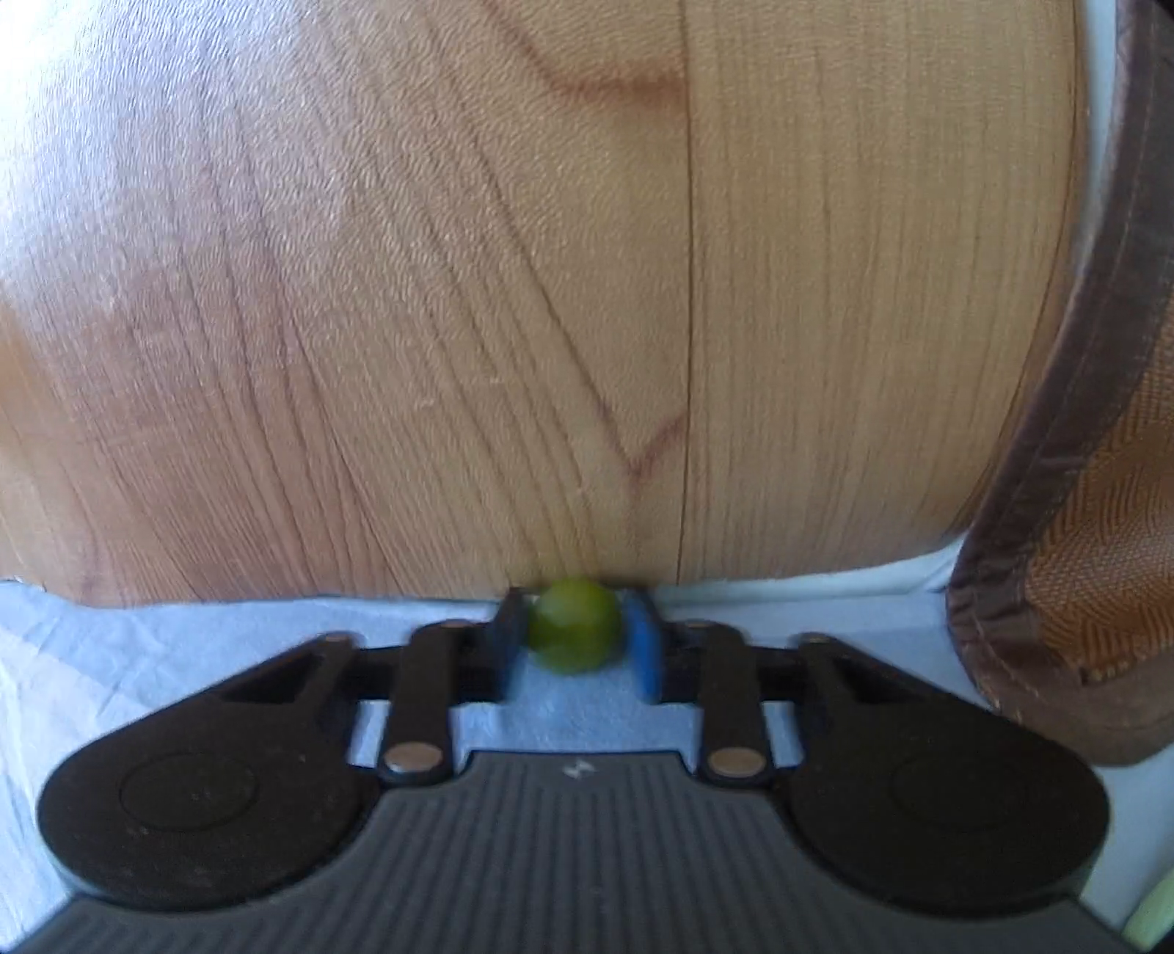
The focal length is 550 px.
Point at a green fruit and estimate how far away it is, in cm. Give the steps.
Pixel: (577, 627)
Edges: (575, 579), (575, 673)
Size in the image = 673 - 579 = 94 px
Real size ≈ 2.5 cm
Distance from the camera = focal length * real size / size in the image = 550 * 2.5 / 94 = 14.6 cm
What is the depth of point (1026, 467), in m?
0.128
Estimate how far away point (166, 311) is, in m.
0.115
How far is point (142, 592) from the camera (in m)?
0.176
